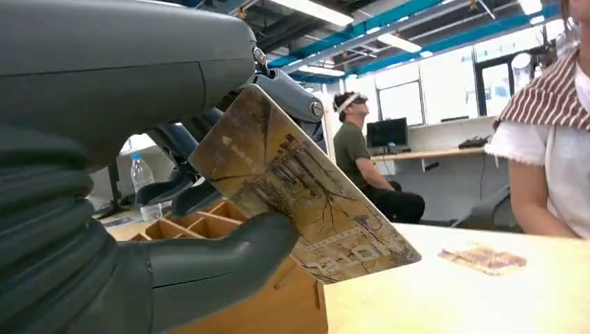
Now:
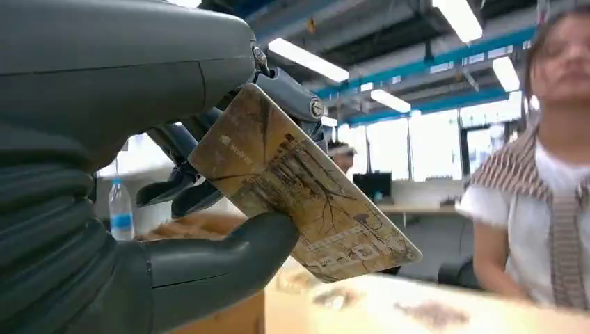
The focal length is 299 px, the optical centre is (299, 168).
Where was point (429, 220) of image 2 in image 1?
[449, 164]
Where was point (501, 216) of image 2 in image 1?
[537, 153]
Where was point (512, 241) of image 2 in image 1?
[551, 177]
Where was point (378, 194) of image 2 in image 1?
[392, 144]
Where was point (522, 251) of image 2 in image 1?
[562, 187]
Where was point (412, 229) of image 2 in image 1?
[433, 173]
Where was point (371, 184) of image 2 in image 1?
[383, 133]
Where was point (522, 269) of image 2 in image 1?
[564, 206]
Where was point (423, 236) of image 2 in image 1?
[442, 180]
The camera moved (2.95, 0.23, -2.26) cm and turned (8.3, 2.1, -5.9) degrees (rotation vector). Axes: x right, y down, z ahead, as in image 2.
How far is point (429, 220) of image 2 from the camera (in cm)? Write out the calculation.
Match in image 1: (449, 164)
Lens distortion: small
Without the rotation = (449, 164) rotated by (-8.3, -2.1, 5.9) degrees = (435, 222)
Shift in x = 435 - 429 = 6 px, too small to triangulate
Depth by eye: about 245.5 cm
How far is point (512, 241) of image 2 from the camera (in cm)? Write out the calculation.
Match in image 1: (551, 177)
Lens distortion: small
Without the rotation = (551, 177) rotated by (-8.3, -2.1, 5.9) degrees = (533, 245)
Shift in x = 533 - 512 = 21 px
Pixels from centre = 533 - 299 = 234 px
Depth = (focal length * move right - pixels from centre * move ahead) / shift = (299 * 2.95 - 234 * (-2.26)) / 21 = (882.05 - (-528.84)) / 21 = 1410.89 / 21 = 67.2 cm
